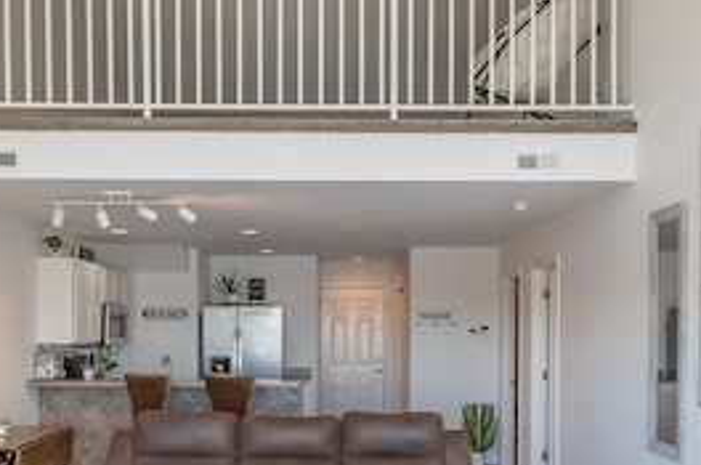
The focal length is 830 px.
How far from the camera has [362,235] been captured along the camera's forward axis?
7.96 metres

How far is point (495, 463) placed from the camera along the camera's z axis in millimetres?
8719

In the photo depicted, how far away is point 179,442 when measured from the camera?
15.0ft

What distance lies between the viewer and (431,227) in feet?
23.9

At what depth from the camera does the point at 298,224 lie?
699 centimetres

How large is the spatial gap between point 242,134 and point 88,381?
3.21 metres

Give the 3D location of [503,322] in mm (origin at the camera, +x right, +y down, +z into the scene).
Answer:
(1639, 997, 8901)

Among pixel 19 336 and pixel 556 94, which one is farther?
pixel 19 336

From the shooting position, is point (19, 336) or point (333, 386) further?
point (333, 386)

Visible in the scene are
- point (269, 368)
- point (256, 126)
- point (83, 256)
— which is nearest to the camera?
point (256, 126)

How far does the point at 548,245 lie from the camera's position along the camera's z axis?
6.95 metres

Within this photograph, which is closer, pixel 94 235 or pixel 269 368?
pixel 94 235

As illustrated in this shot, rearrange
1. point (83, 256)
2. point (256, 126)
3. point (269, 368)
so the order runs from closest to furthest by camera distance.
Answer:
1. point (256, 126)
2. point (83, 256)
3. point (269, 368)

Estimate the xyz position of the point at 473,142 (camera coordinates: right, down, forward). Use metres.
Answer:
(0.70, -0.49, 4.83)

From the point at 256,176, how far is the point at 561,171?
1.74m

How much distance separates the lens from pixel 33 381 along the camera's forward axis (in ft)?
21.8

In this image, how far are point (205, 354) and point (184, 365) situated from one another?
0.36 m

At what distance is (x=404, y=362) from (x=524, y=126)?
5813mm

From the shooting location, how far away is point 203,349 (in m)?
9.74

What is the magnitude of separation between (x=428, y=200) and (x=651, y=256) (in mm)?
1564

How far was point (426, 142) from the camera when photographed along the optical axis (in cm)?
483

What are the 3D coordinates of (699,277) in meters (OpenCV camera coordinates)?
(1.64, 0.23, 3.93)

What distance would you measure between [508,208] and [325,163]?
1777 millimetres
